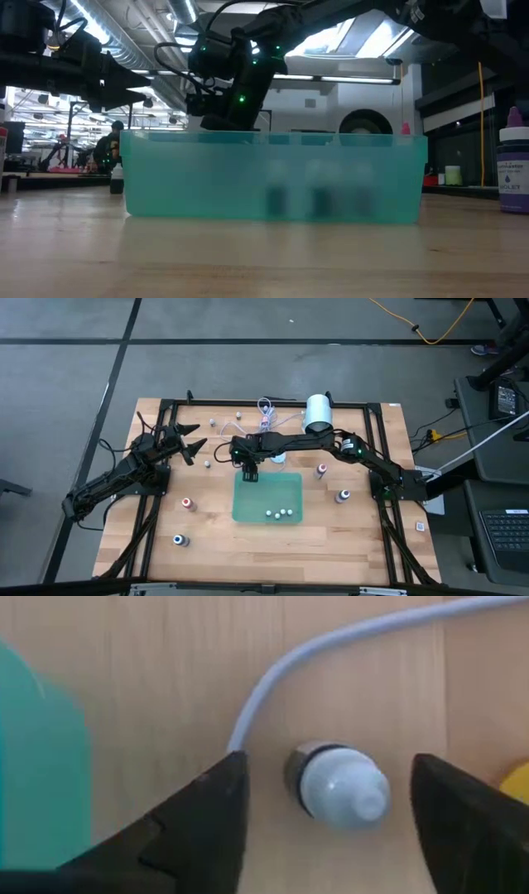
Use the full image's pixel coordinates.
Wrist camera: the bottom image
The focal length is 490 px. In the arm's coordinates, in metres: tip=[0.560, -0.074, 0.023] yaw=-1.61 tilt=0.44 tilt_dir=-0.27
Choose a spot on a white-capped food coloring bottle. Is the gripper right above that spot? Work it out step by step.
White-capped food coloring bottle: at (335, 783)
Spot straight below the gripper: (333, 791)
Error right in the picture ≈ -0.002 m
Error up in the picture ≈ 0.002 m
Picture right, in the arm's axes = (cos(yaw), sin(yaw)) = (cos(-1.61), sin(-1.61)) = (-0.039, -0.999)
Picture up, in the arm's axes = (-sin(yaw), cos(yaw)) = (0.999, -0.039)
Move = error right · picture right + error up · picture up = -0.002 · (-0.039, -0.999) + 0.002 · (0.999, -0.039) = (0.002, 0.002) m
Target = tip + move = (0.560, -0.074) + (0.002, 0.002) = (0.562, -0.072) m
Length of the move = √(0.002² + 0.002²) = 0.003 m
Lined up (within 0.02 m)? 0.003 < 0.02, so yes
